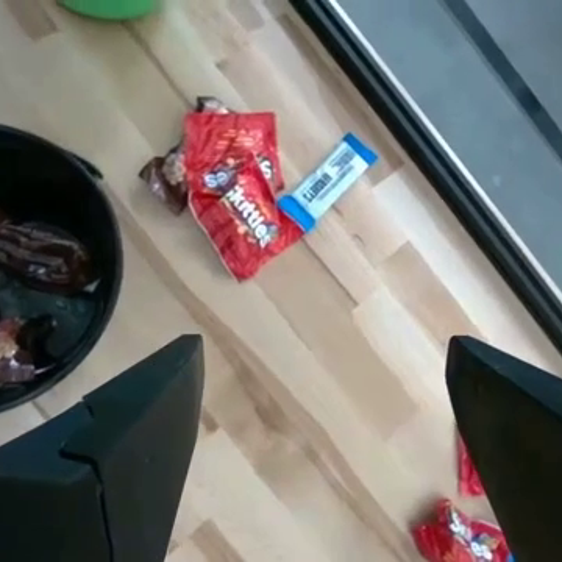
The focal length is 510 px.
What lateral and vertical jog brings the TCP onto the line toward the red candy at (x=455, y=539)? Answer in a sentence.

Move 111 mm to the right and 259 mm down.

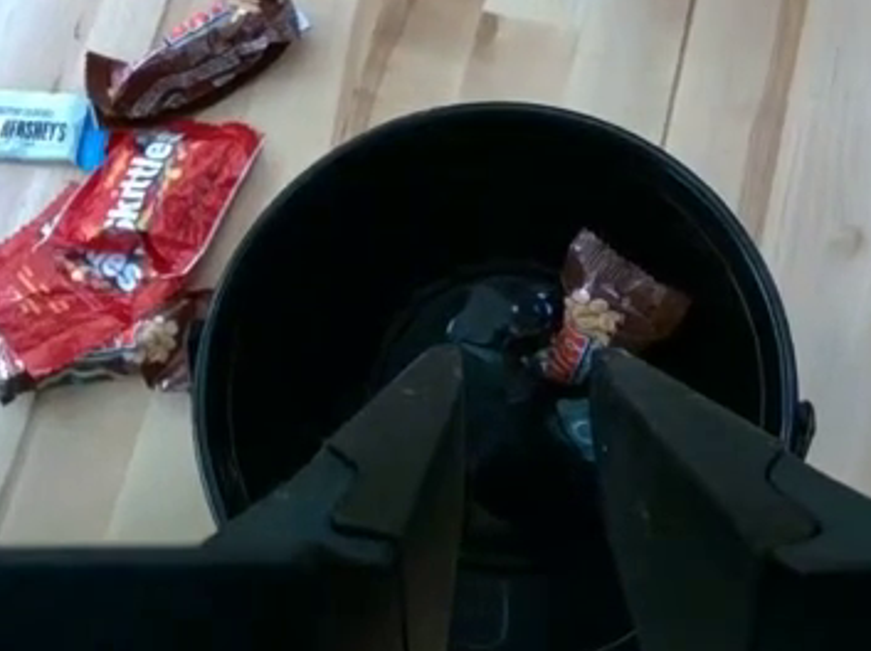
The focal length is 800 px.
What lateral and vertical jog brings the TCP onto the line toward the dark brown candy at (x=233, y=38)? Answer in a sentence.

Move 104 mm to the left and 22 mm up.

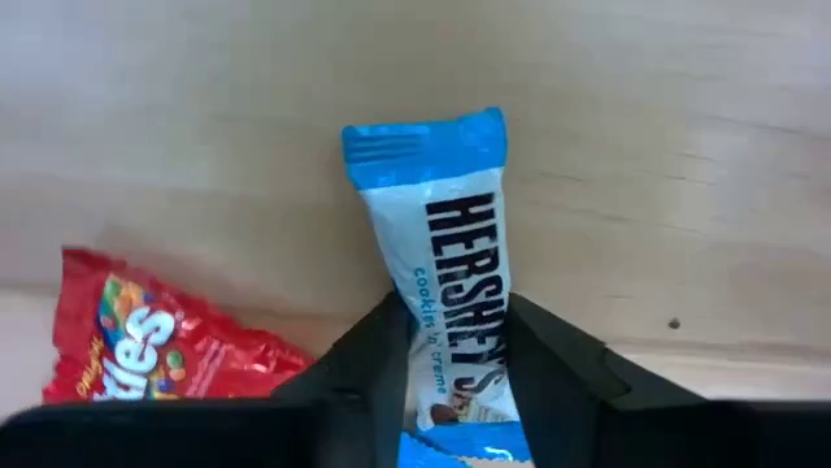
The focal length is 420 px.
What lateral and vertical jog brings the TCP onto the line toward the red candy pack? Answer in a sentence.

Move 78 mm to the left and 6 mm down.

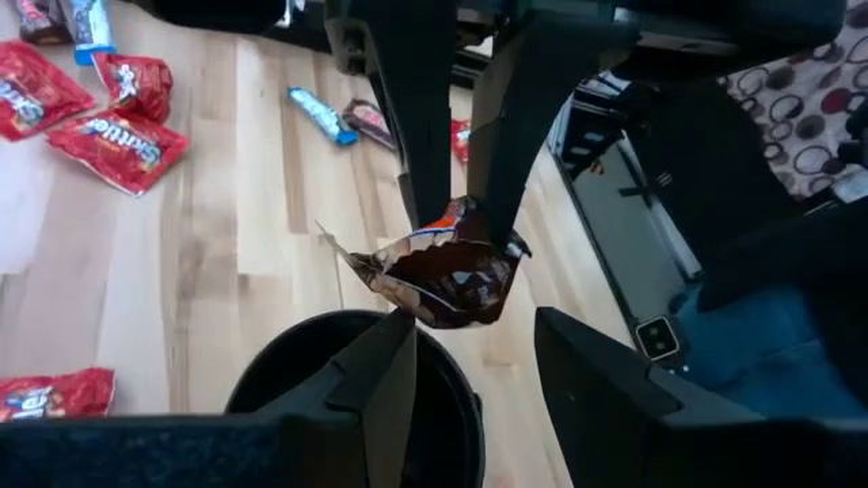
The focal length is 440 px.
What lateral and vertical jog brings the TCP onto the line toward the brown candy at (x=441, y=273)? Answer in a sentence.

Move 9 mm to the left and 13 mm up.

